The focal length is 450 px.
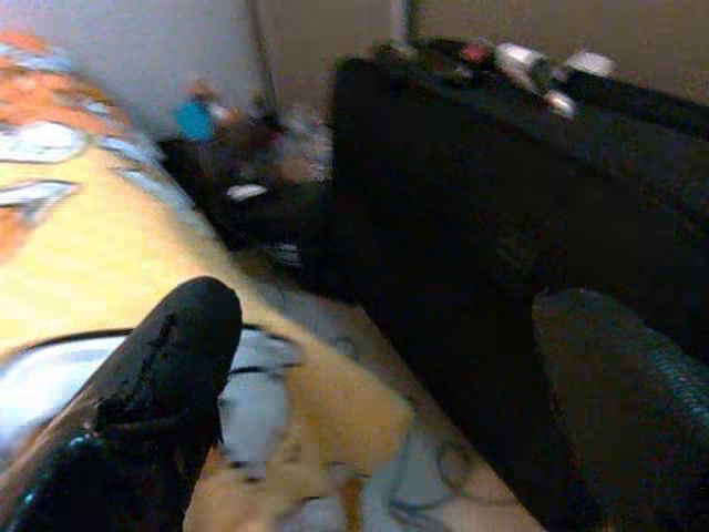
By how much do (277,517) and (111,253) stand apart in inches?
11.12

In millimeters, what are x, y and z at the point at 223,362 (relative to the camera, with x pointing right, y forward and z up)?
(-25, 86, -20)

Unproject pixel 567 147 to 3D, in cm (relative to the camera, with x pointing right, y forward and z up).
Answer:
(19.8, 41.6, 10.5)

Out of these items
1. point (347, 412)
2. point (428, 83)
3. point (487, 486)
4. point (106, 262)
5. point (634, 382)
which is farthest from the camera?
point (487, 486)

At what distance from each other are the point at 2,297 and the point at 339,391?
0.940ft

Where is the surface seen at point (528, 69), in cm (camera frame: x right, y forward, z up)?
(20.1, 51.7, 22.1)

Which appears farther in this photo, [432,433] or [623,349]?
[432,433]

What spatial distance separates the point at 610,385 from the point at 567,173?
386 mm

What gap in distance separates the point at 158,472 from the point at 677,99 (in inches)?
23.26

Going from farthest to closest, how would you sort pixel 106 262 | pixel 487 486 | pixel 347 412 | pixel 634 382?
pixel 487 486 → pixel 347 412 → pixel 106 262 → pixel 634 382

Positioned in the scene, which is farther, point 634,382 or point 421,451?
point 421,451

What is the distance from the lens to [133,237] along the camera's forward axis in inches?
15.23

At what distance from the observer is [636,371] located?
69mm

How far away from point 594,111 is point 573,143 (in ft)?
0.33

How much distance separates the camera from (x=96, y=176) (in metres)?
0.47

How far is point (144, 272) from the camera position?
0.36 meters

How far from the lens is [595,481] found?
0.251 ft

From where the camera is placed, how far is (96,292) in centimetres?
33.5

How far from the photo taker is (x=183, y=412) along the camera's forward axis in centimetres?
7.0

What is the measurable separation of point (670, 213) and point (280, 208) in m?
0.81

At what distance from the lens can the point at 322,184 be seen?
1.00m

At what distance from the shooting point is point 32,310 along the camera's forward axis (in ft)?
1.03
